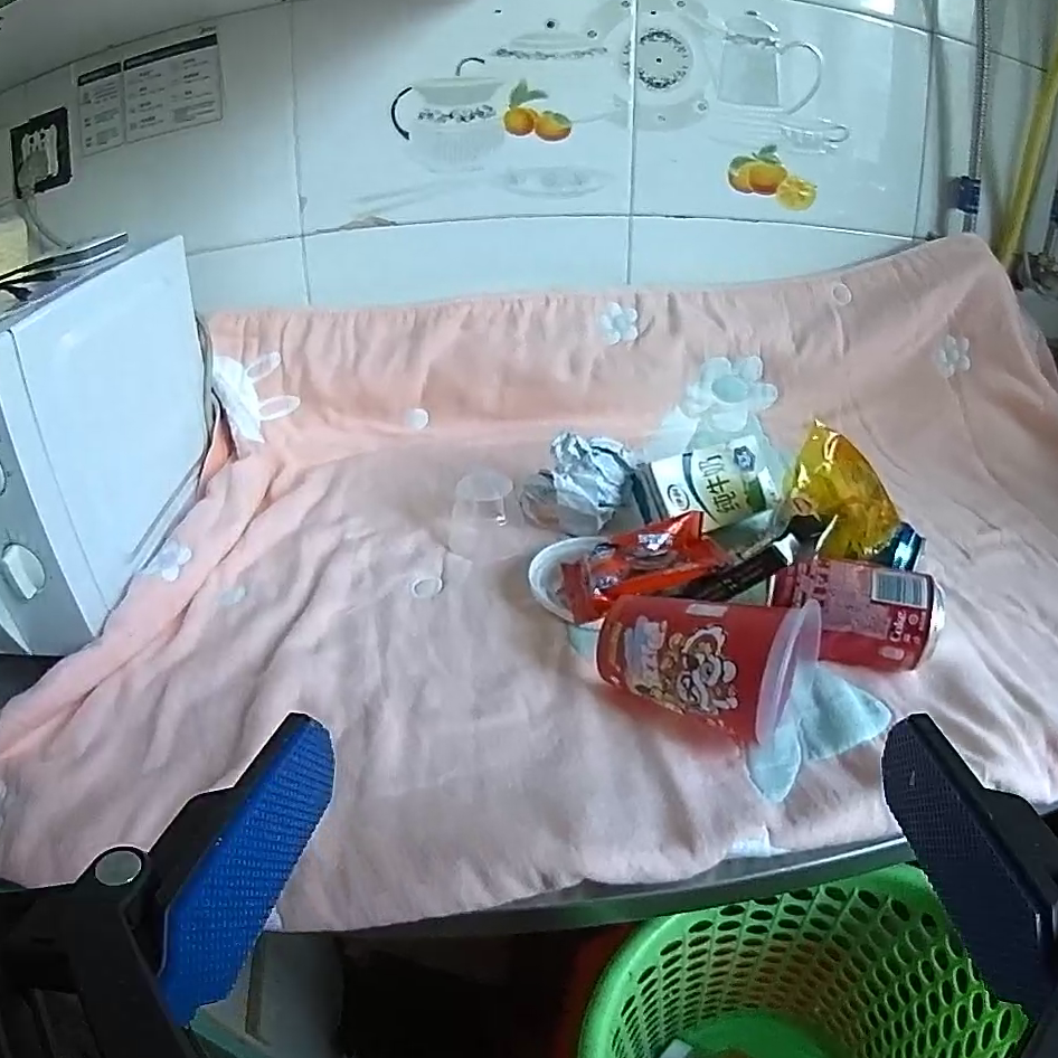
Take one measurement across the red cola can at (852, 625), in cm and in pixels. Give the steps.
True size ≈ 6.8 cm
Edge pixels: (845, 666), (864, 560)
Apparent size = √((864 - 845)² + (666 - 560)²) = 108 px
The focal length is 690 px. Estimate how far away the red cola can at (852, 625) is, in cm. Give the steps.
Depth = focal length × true size / apparent size = 690 × 6.8 / 108 = 43.4 cm
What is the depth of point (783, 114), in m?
0.590
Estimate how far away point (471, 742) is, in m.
0.371
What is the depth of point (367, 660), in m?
0.420
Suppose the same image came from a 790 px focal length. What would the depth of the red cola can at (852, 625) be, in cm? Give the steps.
Depth = focal length × true size / apparent size = 790 × 6.8 / 108 = 49.7 cm
